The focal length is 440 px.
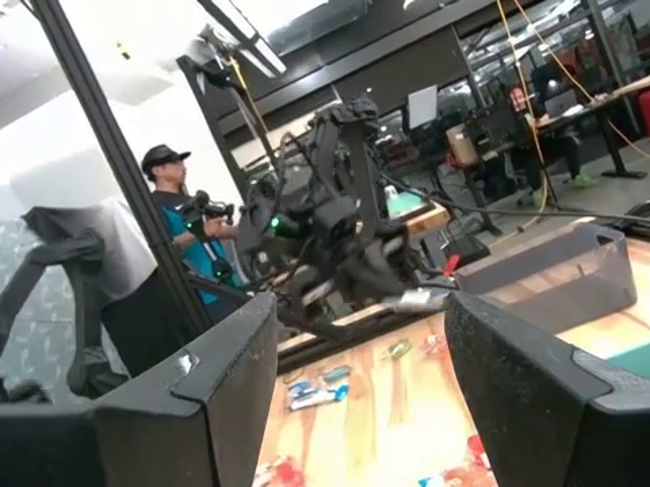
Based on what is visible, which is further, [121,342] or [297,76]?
[297,76]

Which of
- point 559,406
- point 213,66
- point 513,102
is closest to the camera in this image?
point 559,406

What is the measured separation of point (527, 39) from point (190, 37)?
322.9 centimetres

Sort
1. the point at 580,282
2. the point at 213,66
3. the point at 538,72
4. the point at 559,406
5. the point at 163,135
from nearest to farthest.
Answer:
the point at 559,406
the point at 580,282
the point at 213,66
the point at 163,135
the point at 538,72

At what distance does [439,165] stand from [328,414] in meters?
4.087

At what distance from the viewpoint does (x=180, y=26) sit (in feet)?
10.435

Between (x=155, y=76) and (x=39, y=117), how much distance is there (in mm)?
1167

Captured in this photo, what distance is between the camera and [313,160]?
0.630 meters

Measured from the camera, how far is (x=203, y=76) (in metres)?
2.498

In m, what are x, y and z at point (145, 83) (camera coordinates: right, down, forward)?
(-1.263, -1.132, 3.119)

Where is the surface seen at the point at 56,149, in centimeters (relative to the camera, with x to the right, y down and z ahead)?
(-213.4, -74.8, 352.5)

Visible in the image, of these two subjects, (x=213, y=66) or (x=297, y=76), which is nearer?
(x=213, y=66)

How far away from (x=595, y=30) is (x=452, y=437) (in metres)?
5.147

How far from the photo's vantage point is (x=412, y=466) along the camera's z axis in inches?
16.36

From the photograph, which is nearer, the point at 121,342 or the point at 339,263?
the point at 339,263

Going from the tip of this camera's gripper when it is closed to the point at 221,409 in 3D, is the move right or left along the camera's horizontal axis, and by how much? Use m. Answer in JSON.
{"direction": "left", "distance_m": 0.027}

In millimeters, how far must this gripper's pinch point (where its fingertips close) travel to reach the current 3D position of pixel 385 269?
420

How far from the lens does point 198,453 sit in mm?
55

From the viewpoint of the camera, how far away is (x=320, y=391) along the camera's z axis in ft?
2.148

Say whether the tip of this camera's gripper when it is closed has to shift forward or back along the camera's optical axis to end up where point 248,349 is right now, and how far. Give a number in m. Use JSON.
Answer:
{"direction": "back", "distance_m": 0.033}

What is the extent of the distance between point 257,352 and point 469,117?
465.2 centimetres

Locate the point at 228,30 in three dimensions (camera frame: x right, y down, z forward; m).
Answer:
(-0.684, -1.511, 3.121)

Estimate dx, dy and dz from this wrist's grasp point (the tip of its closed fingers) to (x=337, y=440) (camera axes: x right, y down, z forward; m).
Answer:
(0.003, 0.210, 0.403)

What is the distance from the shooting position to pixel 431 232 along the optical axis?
1852 millimetres

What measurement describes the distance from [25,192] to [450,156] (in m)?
3.734

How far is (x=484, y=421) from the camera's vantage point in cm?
8.8

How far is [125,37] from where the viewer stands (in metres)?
2.678
